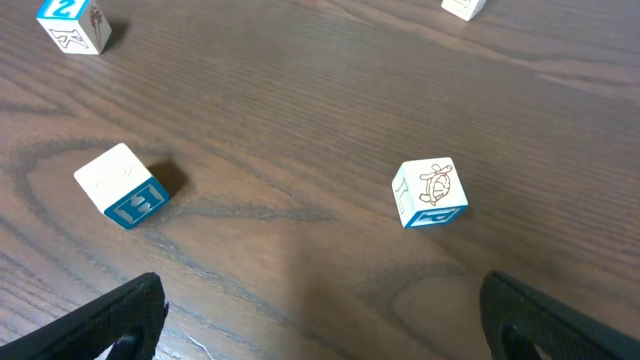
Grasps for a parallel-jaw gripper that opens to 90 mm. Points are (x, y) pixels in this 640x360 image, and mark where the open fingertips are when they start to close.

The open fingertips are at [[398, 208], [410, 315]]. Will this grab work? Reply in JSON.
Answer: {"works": false, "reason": "finger_hits_object"}

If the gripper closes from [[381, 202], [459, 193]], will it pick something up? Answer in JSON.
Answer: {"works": true}

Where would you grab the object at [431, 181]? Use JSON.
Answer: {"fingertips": [[362, 204], [482, 202]]}

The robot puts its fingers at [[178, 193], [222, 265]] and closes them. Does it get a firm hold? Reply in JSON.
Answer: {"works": false, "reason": "finger_hits_object"}

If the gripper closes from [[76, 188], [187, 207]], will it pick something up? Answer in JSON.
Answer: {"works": true}

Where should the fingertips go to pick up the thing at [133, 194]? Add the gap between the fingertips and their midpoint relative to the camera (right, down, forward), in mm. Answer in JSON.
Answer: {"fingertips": [[91, 222], [170, 166]], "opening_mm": 52, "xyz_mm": [-109, 8, 190]}

